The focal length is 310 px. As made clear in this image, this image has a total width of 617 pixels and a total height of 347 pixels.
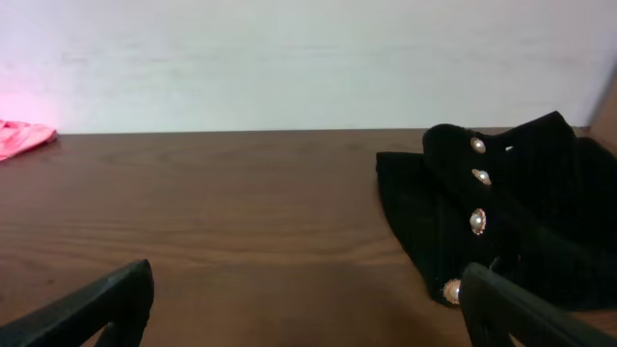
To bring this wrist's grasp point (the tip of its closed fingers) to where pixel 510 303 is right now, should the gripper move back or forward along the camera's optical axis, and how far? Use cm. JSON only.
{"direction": "back", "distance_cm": 2.3}

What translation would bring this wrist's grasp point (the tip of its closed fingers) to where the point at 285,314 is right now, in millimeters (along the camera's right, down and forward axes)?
(-17, 90, 178)

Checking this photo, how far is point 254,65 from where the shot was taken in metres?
0.561

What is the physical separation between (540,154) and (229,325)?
0.391 m

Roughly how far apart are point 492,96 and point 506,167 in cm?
29.4

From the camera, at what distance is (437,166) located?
0.374 meters

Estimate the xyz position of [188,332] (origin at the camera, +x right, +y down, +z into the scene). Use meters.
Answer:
(-0.097, 0.133, 0.258)

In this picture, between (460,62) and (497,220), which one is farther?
(460,62)

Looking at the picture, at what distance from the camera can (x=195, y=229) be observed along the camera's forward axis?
371 millimetres

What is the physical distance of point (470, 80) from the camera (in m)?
0.575

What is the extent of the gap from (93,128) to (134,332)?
0.665 m

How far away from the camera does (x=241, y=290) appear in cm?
29.4

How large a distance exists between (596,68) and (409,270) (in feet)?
1.878

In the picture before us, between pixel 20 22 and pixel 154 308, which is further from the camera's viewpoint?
pixel 20 22

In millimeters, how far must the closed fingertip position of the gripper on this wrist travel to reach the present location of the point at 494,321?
51

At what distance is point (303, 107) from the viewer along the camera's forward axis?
1.969ft

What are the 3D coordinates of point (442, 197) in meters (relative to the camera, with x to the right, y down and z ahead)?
(0.153, 0.028, 0.347)

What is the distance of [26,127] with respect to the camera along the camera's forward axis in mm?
592

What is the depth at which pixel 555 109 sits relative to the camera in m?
0.603

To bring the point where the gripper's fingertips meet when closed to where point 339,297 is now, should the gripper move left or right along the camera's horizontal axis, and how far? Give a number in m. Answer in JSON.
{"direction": "right", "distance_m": 0.032}

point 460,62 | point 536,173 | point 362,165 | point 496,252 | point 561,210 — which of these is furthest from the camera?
point 460,62

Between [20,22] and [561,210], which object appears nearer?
[561,210]

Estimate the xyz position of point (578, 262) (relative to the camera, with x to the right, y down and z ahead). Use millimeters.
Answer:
(229, 76, 260)

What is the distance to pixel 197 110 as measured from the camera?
0.601 metres

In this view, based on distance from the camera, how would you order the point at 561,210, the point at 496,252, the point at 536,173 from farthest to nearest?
the point at 536,173
the point at 561,210
the point at 496,252

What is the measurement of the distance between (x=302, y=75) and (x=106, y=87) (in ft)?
1.199

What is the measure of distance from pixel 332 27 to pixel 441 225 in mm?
382
